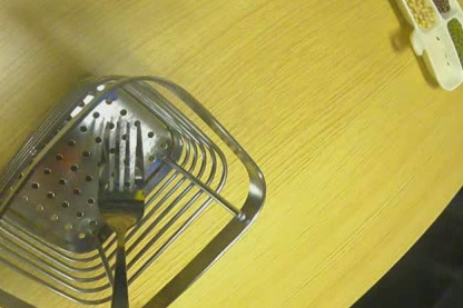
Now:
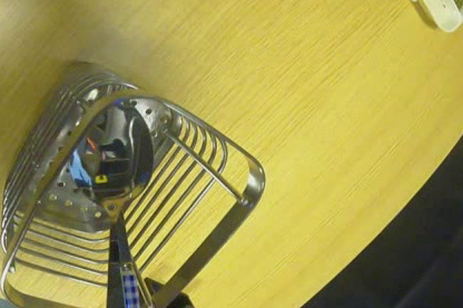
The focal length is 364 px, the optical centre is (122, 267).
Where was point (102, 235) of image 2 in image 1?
[86, 256]
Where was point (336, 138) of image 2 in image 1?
[328, 191]
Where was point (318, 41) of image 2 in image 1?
[322, 91]
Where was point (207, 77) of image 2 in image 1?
[211, 112]
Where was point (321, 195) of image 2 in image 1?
[306, 249]
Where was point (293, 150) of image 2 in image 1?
[284, 200]
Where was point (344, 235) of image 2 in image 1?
[324, 294]
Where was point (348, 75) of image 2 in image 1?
[347, 128]
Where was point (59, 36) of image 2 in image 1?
[78, 49]
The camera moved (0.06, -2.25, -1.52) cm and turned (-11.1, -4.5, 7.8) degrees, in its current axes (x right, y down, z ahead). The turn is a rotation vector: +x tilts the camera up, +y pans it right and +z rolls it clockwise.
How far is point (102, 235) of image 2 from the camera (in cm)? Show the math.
In image 1: (86, 256)
Lens distortion: too large to triangulate
Estimated depth ≈ 26.7 cm
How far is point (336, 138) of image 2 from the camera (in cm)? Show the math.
In image 1: (328, 191)
Lens distortion: too large to triangulate
Estimated depth ≈ 24.1 cm
